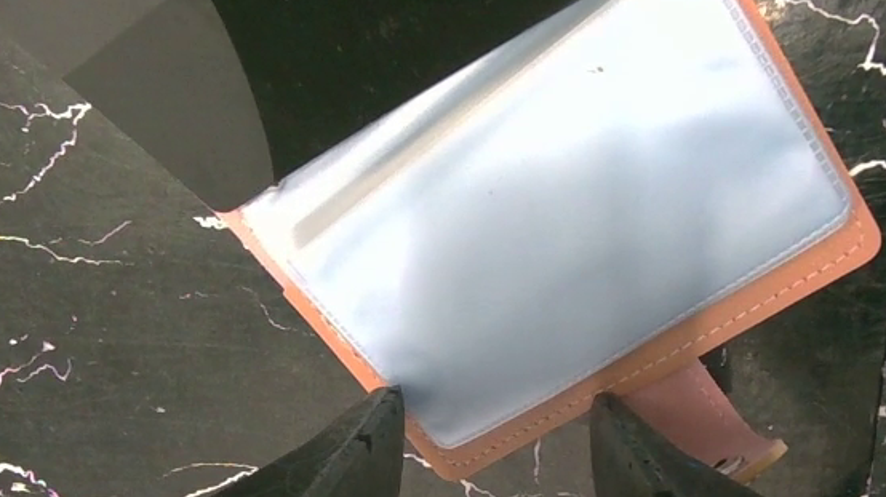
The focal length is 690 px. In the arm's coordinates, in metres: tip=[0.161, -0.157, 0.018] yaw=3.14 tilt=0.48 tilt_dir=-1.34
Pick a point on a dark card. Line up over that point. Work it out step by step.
Dark card: pixel (240, 47)
Going straight down, the gripper lands at: (493, 406)
Gap right in the picture ≈ -0.040 m
Gap up in the picture ≈ 0.073 m
Picture right, in the arm's axes = (cos(yaw), sin(yaw)) = (cos(3.14), sin(3.14)) = (-1.000, 0.002)
Picture up, in the arm's axes = (-sin(yaw), cos(yaw)) = (-0.002, -1.000)
Move = gap right · picture right + gap up · picture up = -0.040 · (-1.000, 0.002) + 0.073 · (-0.002, -1.000) = (0.040, -0.073) m
New position = tip + move = (0.161, -0.157) + (0.040, -0.073) = (0.201, -0.230) m
Length of the move = √(0.040² + (-0.073)²) = 0.083 m
Lined up already (within 0.02 m)? 0.083 ≥ 0.02, so no
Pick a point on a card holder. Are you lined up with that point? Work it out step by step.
Card holder: pixel (594, 206)
Going straight down, the gripper lands at: (493, 406)
Gap right in the picture ≈ 0.019 m
Gap up in the picture ≈ 0.047 m
Picture right, in the arm's axes = (cos(yaw), sin(yaw)) = (cos(3.14), sin(3.14)) = (-1.000, 0.002)
Picture up, in the arm's axes = (-sin(yaw), cos(yaw)) = (-0.002, -1.000)
Move = gap right · picture right + gap up · picture up = 0.019 · (-1.000, 0.002) + 0.047 · (-0.002, -1.000) = (-0.019, -0.047) m
New position = tip + move = (0.161, -0.157) + (-0.019, -0.047) = (0.142, -0.204) m
Length of the move = √((-0.019)² + (-0.047)²) = 0.051 m
Lined up (within 0.02 m)? 0.051 ≥ 0.02, so no
